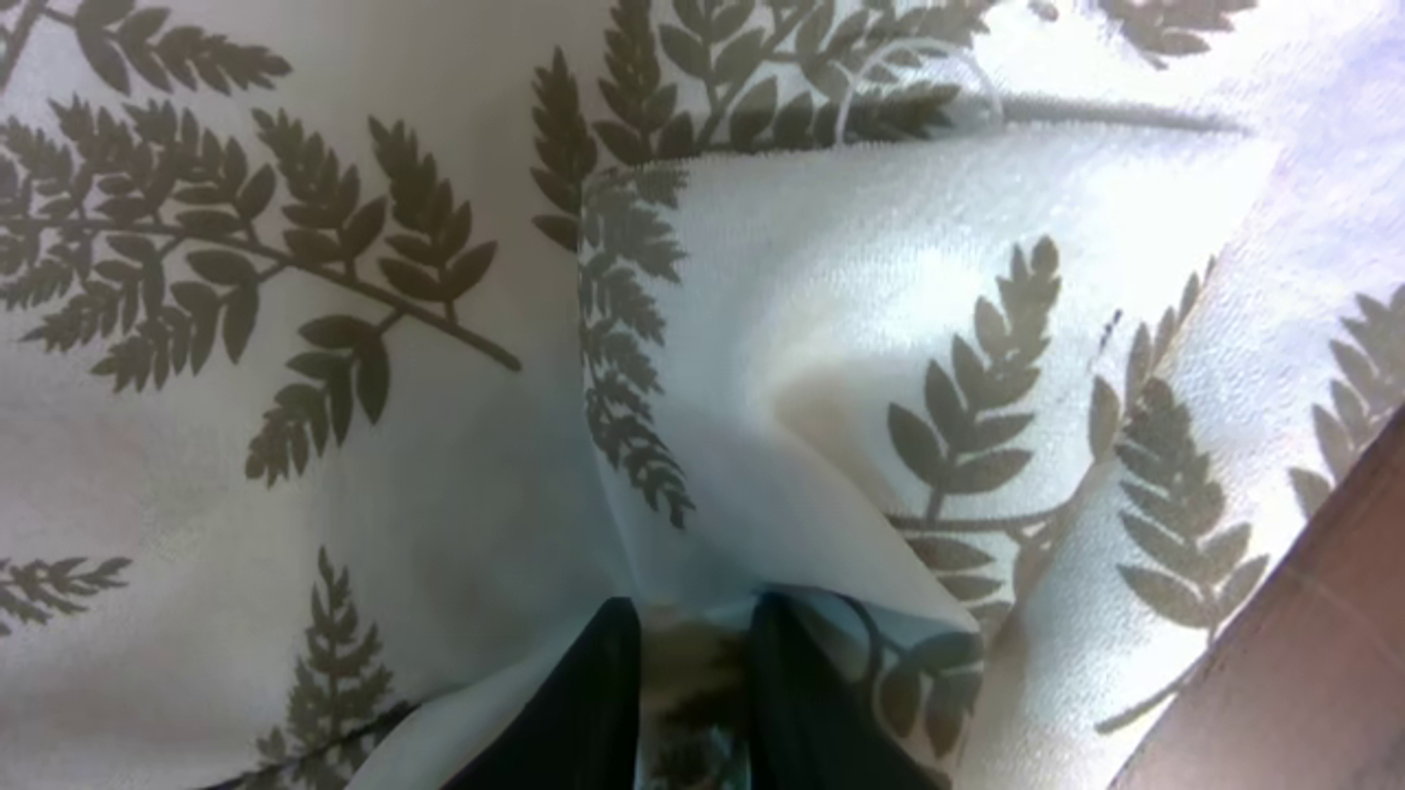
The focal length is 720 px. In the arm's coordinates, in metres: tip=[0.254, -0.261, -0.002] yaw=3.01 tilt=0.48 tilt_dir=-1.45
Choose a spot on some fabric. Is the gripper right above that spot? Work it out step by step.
Fabric: pixel (945, 409)
Going straight down, the gripper lands at: (694, 653)
Gap right in the image ≈ 0.031 m
Gap up in the image ≈ 0.032 m
Image right, in the arm's axes = (cos(yaw), sin(yaw)) = (cos(3.01), sin(3.01)) = (-0.991, 0.131)
Image up, in the arm's axes = (-sin(yaw), cos(yaw)) = (-0.131, -0.991)
Move = gap right × image right + gap up × image up = 0.031 × (-0.991, 0.131) + 0.032 × (-0.131, -0.991) = (-0.035, -0.028) m
New position = tip + move = (0.254, -0.261) + (-0.035, -0.028) = (0.219, -0.289) m
Length of the move = √((-0.035)² + (-0.028)²) = 0.045 m
Lined up (within 0.02 m)? 0.045 ≥ 0.02, so no
